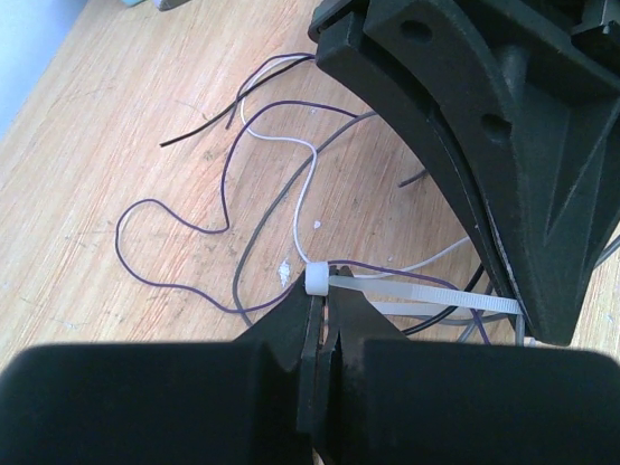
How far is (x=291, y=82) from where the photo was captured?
1.103 ft

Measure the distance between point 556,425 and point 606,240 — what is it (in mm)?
132

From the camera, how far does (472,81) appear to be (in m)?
0.103

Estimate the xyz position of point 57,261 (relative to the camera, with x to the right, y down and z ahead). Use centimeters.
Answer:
(-21.3, 2.4, 37.4)

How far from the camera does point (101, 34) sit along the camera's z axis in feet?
1.730

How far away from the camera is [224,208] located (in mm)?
311

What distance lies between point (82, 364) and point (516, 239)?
0.122 meters

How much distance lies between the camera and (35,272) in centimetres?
38.2

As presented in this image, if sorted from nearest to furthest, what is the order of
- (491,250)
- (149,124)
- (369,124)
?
1. (491,250)
2. (369,124)
3. (149,124)

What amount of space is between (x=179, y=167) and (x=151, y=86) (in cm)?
12.4

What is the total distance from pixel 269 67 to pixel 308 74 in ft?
0.141

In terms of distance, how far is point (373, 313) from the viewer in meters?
0.097

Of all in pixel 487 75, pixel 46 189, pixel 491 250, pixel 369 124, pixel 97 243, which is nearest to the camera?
pixel 487 75

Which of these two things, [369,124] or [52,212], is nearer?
[369,124]

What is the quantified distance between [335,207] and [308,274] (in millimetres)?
143

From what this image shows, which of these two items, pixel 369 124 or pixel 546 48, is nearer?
pixel 546 48

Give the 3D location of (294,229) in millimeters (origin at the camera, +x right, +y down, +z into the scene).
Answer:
(-9, -2, 275)

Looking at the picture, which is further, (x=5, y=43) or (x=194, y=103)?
(x=5, y=43)

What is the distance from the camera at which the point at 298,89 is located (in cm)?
32.9

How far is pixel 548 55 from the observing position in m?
0.108

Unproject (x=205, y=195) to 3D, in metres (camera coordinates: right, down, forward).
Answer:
(-0.077, -0.028, 0.326)

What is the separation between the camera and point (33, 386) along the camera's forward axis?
33 mm

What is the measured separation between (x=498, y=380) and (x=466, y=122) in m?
0.097
